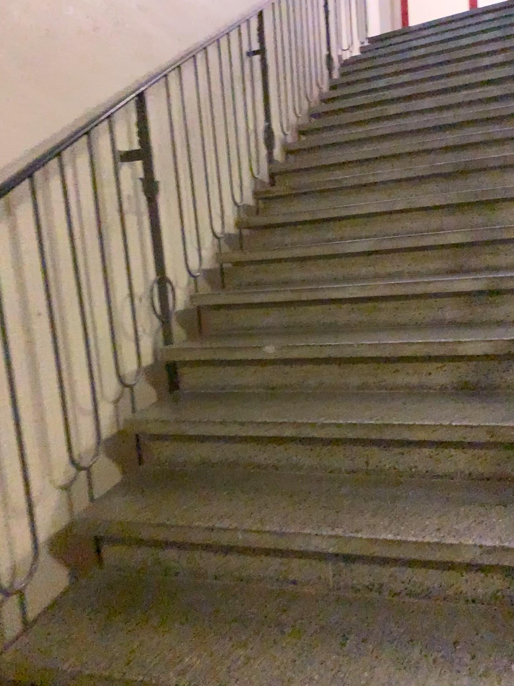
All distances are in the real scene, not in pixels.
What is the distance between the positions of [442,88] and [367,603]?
3.56 meters

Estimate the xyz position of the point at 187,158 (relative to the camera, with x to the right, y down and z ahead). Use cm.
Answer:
(-31, -80, 256)

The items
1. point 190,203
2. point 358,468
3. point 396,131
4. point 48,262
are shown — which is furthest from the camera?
point 396,131

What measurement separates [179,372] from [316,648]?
1.13 meters

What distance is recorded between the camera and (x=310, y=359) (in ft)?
6.42

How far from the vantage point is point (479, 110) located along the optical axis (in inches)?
132

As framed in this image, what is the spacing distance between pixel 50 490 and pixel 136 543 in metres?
0.34

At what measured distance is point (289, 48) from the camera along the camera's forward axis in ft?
13.0

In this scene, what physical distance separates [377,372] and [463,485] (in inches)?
19.7

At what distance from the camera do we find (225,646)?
1.17m

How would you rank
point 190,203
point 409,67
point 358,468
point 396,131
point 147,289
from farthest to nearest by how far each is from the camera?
point 409,67 > point 396,131 > point 190,203 > point 147,289 > point 358,468

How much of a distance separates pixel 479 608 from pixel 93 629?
33.1 inches

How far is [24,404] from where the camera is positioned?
1551 millimetres

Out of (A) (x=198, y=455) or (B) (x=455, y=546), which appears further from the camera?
(A) (x=198, y=455)

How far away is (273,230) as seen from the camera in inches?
111

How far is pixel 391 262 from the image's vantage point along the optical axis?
7.36 feet

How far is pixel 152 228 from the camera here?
7.52 feet

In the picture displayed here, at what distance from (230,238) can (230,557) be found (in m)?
1.75

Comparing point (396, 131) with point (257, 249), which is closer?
point (257, 249)

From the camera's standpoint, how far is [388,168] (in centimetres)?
301

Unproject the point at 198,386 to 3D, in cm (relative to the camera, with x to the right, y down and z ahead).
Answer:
(-20, 18, 200)

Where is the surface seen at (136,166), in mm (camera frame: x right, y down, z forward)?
(-455, -646, 2176)
